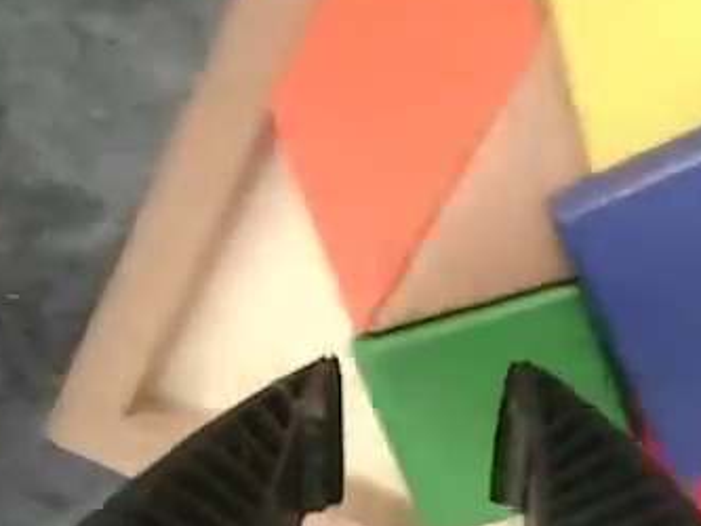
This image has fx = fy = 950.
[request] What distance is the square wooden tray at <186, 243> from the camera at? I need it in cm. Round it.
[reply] 13 centimeters
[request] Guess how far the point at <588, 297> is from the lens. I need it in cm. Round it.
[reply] 13 centimeters
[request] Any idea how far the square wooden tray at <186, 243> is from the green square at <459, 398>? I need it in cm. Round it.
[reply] 4 centimeters
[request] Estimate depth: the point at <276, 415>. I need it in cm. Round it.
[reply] 11 centimeters
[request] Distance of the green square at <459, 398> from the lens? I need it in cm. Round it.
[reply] 14 centimeters
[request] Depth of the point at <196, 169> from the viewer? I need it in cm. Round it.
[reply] 13 centimeters
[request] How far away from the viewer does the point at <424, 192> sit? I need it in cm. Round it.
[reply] 13 centimeters
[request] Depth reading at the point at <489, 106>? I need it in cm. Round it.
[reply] 12 centimeters
